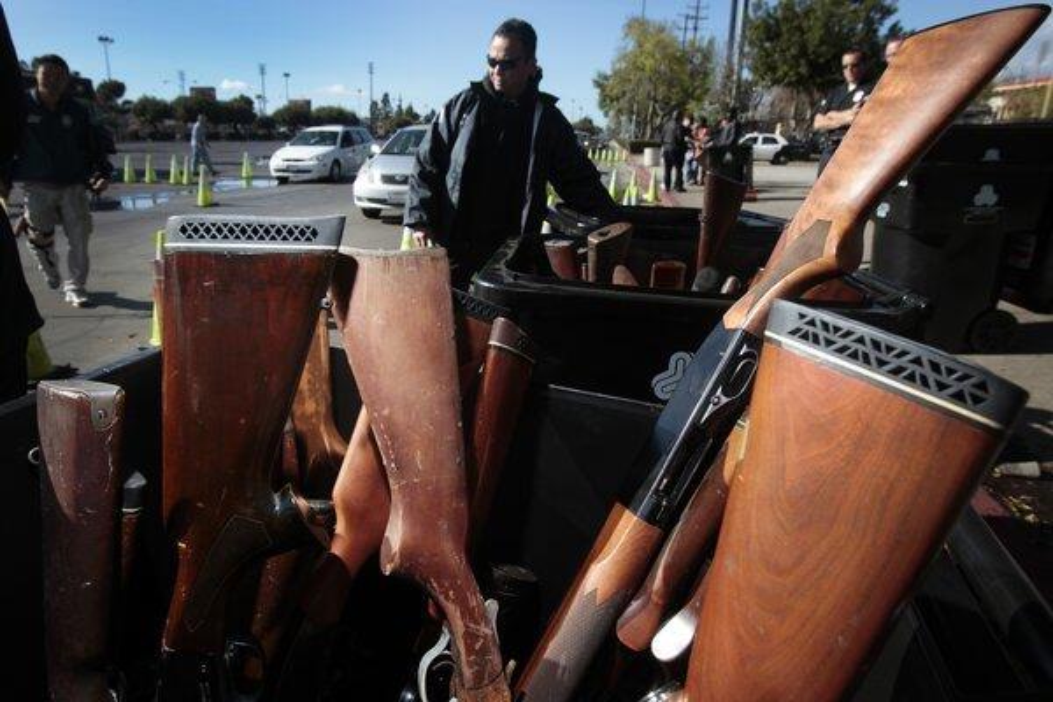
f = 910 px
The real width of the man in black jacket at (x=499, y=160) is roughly 0.61m.
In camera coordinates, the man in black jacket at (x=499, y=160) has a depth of 2.76m.
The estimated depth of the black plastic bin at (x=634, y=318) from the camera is 1.66m.
